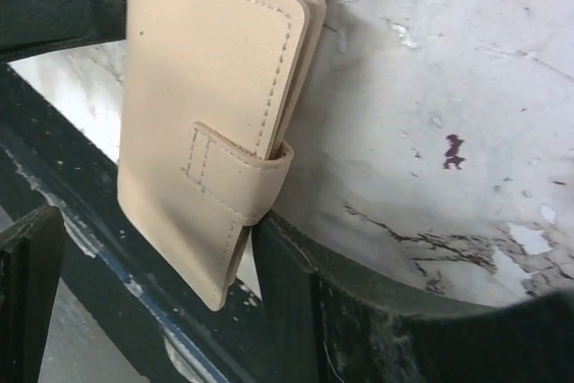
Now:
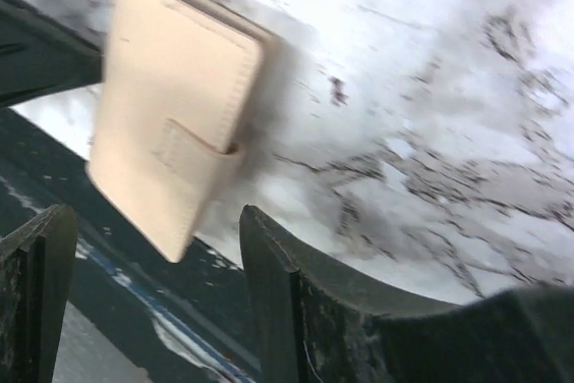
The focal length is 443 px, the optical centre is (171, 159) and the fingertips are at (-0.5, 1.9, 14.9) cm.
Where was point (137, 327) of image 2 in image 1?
[146, 340]
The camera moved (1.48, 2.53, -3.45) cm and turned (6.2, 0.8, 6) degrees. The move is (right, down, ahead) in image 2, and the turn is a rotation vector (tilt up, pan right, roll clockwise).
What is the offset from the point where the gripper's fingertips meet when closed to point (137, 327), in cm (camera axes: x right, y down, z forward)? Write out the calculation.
In image 1: (146, 340)
Lens distortion: small
Corrected for the turn = (146, 340) rotated by (-6.2, -0.8, -6) degrees = (161, 401)
Shift in y = 401 − 327 = 74 px
Pixels from centre = 401 − 159 = 242 px
Depth = (focal length × move down − pixels from centre × move ahead) / shift = (443 × 2.53 − 242 × (-3.45)) / 74 = (1120.79 − (-834.9)) / 74 = 1955.69 / 74 = 26.4 cm
Right of the camera = (x − centre x) × depth / focal length = (137 − 171) × 26.4 / 443 = -2.0 cm
Down from the camera = (y − centre y) × depth / focal length = (327 − 159) × 26.4 / 443 = 10.0 cm
Offset = (right, down, depth) − fingertips = (-2.0, 10.0, 26.4) − (-0.5, 1.9, 14.9) = (-1.5, 8.1, 11.5) cm
Between the fingers? no
